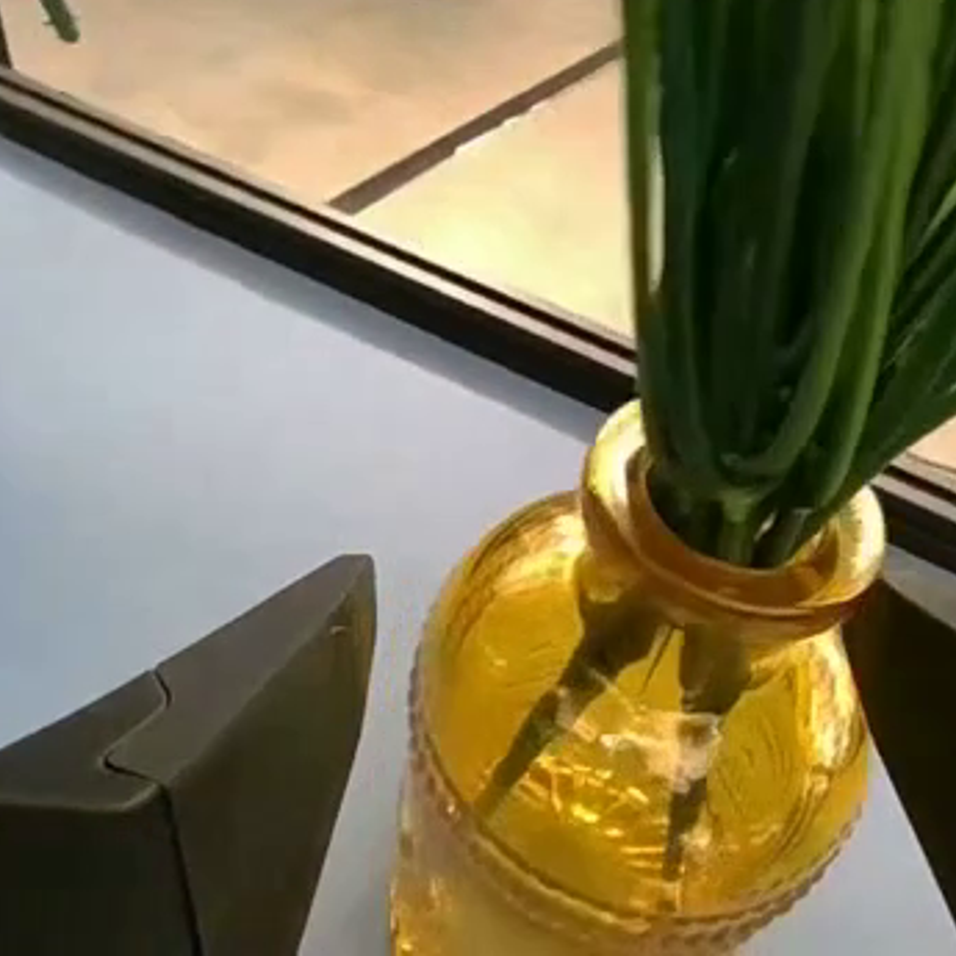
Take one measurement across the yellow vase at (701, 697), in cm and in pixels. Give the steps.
Physical span ~ 5.5 cm
Opposite edges: (416, 669), (860, 713)
Apparent span = sqrt((860 - 416)**2 + (713 - 669)**2) = 446 px
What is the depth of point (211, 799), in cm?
6.3
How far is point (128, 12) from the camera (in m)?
2.354
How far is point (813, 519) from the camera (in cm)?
8.5
